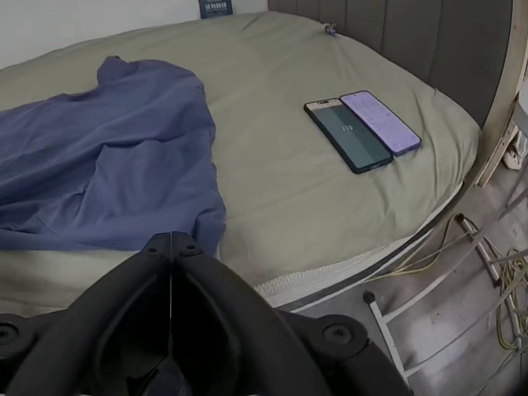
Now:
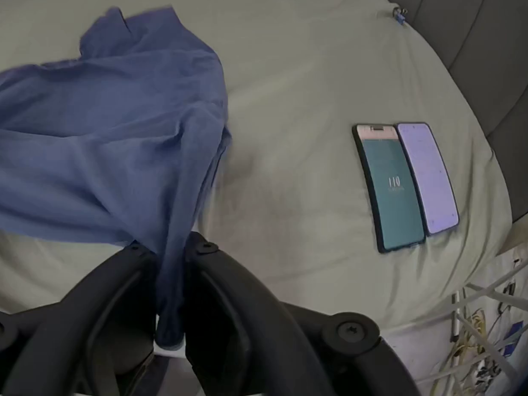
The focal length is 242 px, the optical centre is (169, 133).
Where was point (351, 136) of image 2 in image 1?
[303, 111]
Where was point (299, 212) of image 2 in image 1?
[276, 159]
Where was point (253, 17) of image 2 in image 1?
[216, 59]
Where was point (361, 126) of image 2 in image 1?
[310, 104]
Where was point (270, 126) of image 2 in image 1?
[240, 117]
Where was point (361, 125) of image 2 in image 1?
[310, 103]
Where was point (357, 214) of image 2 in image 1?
[323, 153]
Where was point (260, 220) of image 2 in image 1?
[247, 168]
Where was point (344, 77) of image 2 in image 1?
[291, 79]
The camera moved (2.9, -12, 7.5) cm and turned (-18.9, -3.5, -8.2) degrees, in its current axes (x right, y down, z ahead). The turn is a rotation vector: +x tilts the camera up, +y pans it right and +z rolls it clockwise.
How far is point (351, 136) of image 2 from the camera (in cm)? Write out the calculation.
Same point in image 1: (303, 111)
Lens distortion: too large to triangulate
Estimated depth ≈ 24.8 cm
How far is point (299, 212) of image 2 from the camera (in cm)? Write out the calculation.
Same point in image 1: (276, 159)
Lens distortion: too large to triangulate
Estimated depth ≈ 21.0 cm
